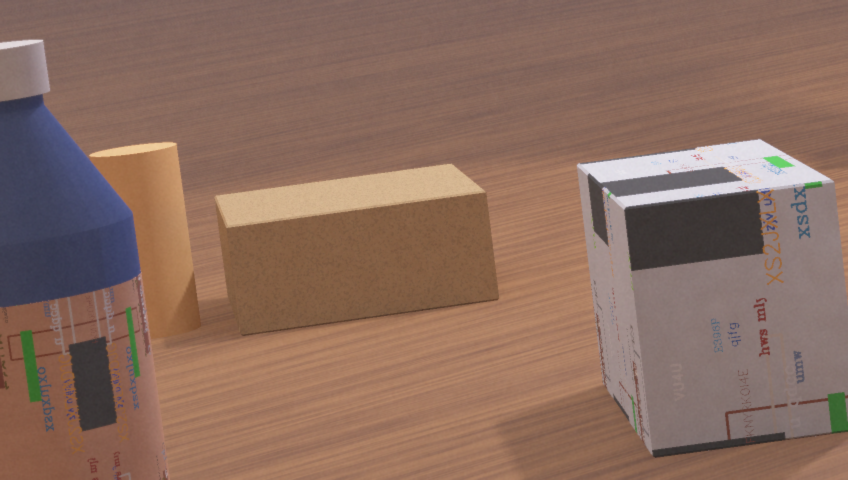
### How far from the cylinder at (157, 231) is the point at (387, 155)? Answer in m.
approx. 0.61 m

### Give me the direct distance from the box at (356, 248) to the point at (200, 83). Answer in m.
approx. 1.39 m

### What depth does the camera see the point at (824, 186) at? Answer in m.
approx. 0.92 m

### please estimate depth for the box at (356, 248)
Answer in m.
approx. 1.26 m

### Distance of the cylinder at (157, 231) from the lens? Answer in m.
approx. 1.27 m

### Okay, how far behind the point at (750, 217) does the point at (212, 254) sit? Answer in m.
approx. 0.60 m

### Could you check if the point at (553, 46) is closer to the camera than 3.3 m? Return a boolean.
true

### What distance separates the point at (553, 46) from the point at (824, 186)? Answer in m.
approx. 1.64 m

